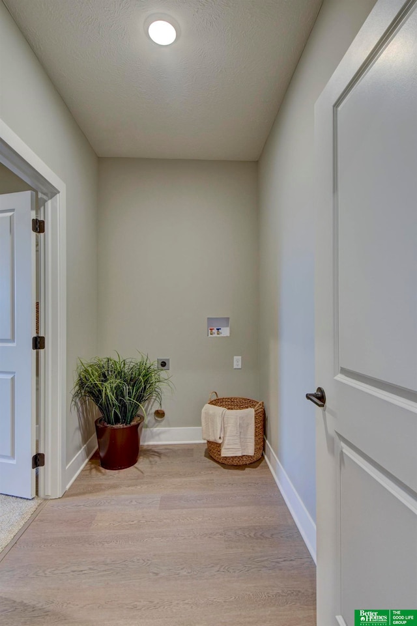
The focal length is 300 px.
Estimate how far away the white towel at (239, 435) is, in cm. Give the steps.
Edge pixels: (238, 409), (237, 456)
True size ~ 34.7 cm
Size in the image = sqrt((238 - 237)**2 + (456 - 409)**2) = 47 px
Distance = focal length * true size / size in the image = 300 * 34.7 / 47 = 221.5 cm
